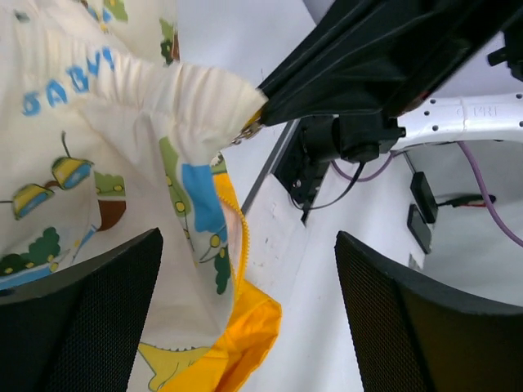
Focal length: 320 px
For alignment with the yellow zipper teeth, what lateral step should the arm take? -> 0.3 inches to the left
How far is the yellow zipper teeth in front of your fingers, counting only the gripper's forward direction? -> around 2.9 inches
